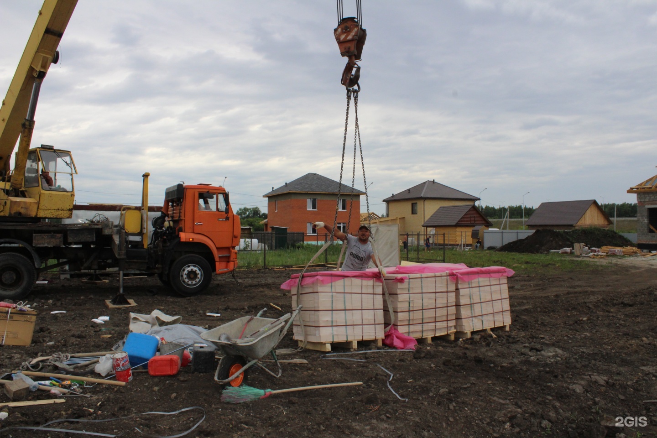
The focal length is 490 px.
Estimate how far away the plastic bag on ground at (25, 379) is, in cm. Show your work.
Opposite edges: (13, 373), (37, 389)
Real size ≈ 30.1 cm
Size in the image = √((37 − 13)² + (389 − 373)²) = 29 px
Distance = focal length × real size ÷ size in the image = 490 × 30.1 ÷ 29 = 508.6 cm
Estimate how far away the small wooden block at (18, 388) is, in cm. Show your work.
Opposite edges: (4, 390), (29, 390)
Real size ≈ 24.4 cm
Size in the image = 29 − 4 = 25 px
Distance = focal length × real size ÷ size in the image = 490 × 24.4 ÷ 25 = 478.2 cm
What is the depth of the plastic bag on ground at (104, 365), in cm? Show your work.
Opposite edges: (103, 355), (103, 376)
Real size ≈ 23.8 cm
Size in the image = 376 − 355 = 21 px
Distance = focal length × real size ÷ size in the image = 490 × 23.8 ÷ 21 = 555.3 cm
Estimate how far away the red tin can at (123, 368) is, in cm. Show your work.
Opposite edges: (118, 352), (126, 382)
Real size ≈ 34.1 cm
Size in the image = √((126 − 118)² + (382 − 352)²) = 31 px
Distance = focal length × real size ÷ size in the image = 490 × 34.1 ÷ 31 = 539.0 cm
